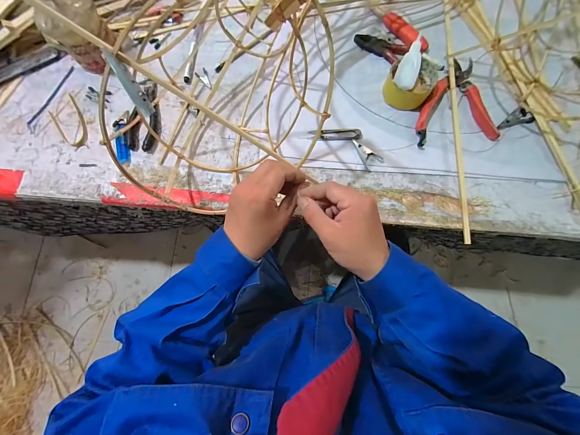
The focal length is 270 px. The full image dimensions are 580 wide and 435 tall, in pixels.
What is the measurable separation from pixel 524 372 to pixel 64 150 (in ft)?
2.456

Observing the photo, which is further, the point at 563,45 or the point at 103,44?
the point at 563,45

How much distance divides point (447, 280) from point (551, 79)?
834 mm

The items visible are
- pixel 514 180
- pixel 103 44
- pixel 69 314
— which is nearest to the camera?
pixel 103 44

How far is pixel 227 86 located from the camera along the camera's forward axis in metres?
0.517

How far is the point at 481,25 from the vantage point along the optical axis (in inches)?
20.27

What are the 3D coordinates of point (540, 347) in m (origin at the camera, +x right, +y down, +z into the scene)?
(1.001, 0.521, 1.065)

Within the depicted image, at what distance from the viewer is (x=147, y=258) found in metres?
1.185

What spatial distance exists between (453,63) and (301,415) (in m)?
0.599

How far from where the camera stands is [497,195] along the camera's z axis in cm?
45.6

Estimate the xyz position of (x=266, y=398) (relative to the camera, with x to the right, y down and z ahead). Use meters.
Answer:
(-0.022, 0.168, 0.247)

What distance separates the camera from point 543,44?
498 millimetres

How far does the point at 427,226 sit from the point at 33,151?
2.366 feet

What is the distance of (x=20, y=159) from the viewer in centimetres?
48.8

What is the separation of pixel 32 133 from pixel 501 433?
778 millimetres

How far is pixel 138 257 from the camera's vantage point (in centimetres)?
118.6

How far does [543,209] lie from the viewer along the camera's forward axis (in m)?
0.446

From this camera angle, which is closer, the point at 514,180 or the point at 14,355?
the point at 514,180

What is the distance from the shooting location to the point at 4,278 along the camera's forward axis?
3.830ft

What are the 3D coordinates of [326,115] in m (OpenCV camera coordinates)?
(0.045, -0.124, 0.324)

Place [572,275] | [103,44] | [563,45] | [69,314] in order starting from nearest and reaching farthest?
[103,44]
[563,45]
[572,275]
[69,314]

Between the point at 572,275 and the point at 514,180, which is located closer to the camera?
the point at 514,180

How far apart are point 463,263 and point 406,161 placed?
87.1cm
